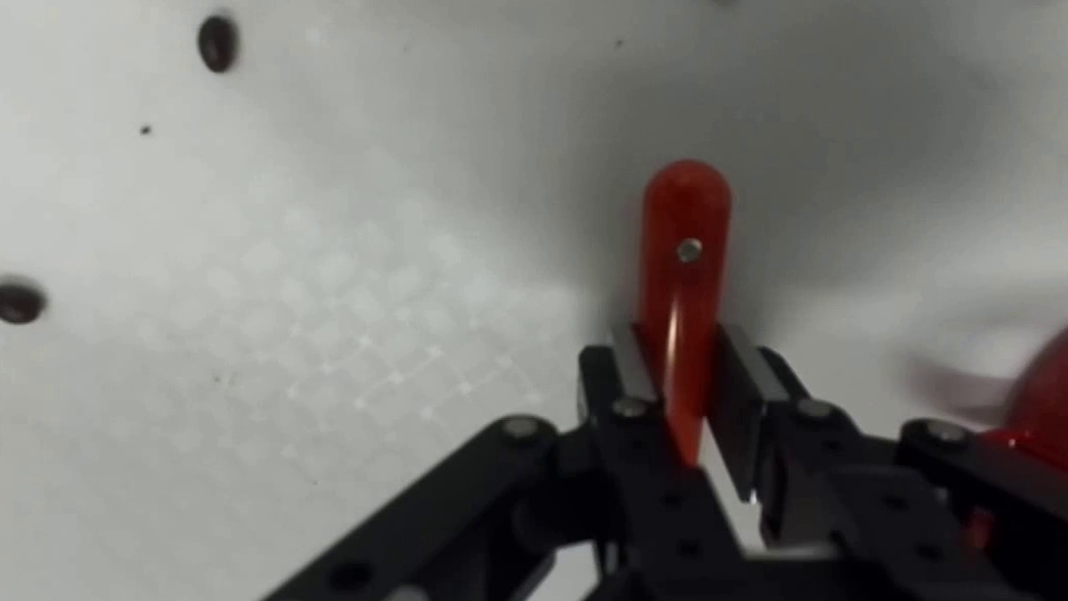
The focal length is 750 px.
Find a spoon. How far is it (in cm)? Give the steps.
Location: (687, 217)
Endpoints: (639, 309), (716, 314)
Size in pixels = sqrt((716 - 639)^2 + (314 - 309)^2) = 77 px
True size ≈ 1.6 cm
Depth = focal length * true size / size in pixels = 750 * 1.6 / 77 = 15.6 cm
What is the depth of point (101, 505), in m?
0.187
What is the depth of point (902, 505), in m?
0.097
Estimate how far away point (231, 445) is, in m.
0.182
